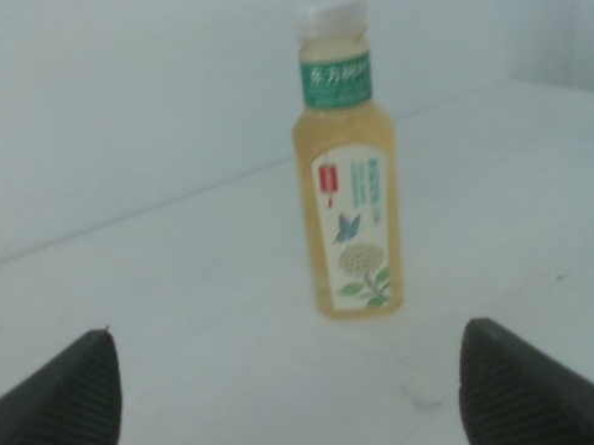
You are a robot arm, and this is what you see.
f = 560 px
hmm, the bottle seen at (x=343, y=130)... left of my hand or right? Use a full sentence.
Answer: The bottle seen at (x=343, y=130) is positioned to the gripper's right.
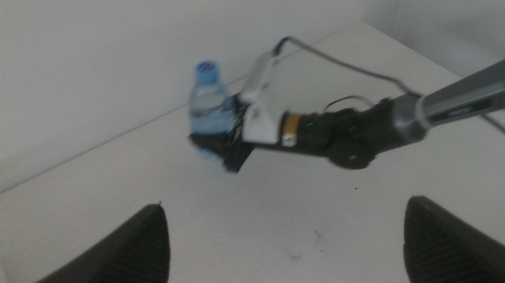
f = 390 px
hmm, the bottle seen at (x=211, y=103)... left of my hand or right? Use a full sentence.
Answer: The bottle seen at (x=211, y=103) is positioned to the gripper's left.
